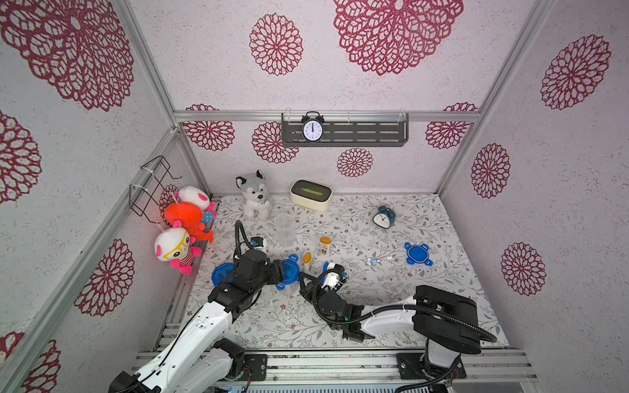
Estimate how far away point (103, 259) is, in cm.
65.5
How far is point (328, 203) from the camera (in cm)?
113.4
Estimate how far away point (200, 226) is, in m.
0.995
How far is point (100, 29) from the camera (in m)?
0.646
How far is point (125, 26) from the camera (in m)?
0.714
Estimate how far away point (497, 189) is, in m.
0.904
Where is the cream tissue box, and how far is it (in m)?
(316, 196), 1.151 m
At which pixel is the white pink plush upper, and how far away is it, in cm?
(188, 194), 96.3 cm
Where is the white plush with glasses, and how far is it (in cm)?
(174, 245), 81.7 cm
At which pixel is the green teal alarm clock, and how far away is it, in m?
(384, 218), 1.077 m
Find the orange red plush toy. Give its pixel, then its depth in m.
(185, 215), 0.911 m
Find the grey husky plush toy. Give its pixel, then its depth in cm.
(258, 203), 104.9 cm
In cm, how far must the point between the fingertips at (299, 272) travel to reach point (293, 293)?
14.8
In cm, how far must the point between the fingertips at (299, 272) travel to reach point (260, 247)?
17.1
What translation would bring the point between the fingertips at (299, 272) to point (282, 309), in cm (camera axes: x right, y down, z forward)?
-6.5, 14.7, 7.1
